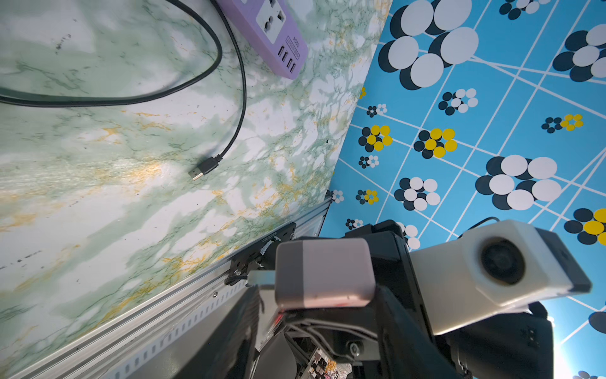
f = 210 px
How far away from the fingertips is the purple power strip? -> 24.0 centimetres
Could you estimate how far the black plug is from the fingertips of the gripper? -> 22.0 centimetres
